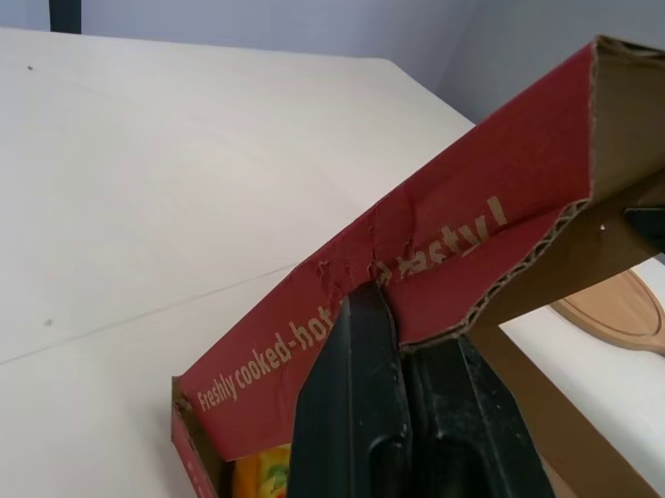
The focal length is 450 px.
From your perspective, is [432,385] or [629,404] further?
[629,404]

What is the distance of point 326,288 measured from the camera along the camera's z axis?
0.350ft

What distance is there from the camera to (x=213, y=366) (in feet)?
0.55

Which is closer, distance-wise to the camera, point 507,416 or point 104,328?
point 507,416

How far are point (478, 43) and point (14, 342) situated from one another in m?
0.89

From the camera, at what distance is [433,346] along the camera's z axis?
0.07 metres

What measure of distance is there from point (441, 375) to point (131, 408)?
0.22 meters

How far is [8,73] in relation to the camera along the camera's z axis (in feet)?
1.39

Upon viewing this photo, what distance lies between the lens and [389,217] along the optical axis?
3.49 inches

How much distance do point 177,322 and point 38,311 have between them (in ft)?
0.25

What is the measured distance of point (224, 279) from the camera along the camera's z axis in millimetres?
327

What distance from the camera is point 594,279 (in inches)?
8.67

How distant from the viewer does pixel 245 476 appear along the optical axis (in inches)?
8.02

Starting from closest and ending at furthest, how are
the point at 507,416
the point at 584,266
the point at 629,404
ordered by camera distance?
the point at 507,416 → the point at 584,266 → the point at 629,404

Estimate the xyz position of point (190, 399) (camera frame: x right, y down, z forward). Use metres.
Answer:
(-0.062, 0.066, 0.197)

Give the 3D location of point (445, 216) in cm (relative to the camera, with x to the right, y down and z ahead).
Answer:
(2.0, -0.6, 7.9)

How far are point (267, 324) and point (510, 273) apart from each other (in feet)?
0.26

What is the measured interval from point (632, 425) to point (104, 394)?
402 mm

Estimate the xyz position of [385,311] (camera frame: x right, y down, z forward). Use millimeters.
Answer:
(9, 10, 73)

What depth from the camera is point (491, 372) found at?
0.07 metres

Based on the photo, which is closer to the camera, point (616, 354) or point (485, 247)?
point (485, 247)

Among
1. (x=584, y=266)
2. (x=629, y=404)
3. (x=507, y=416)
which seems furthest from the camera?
(x=629, y=404)
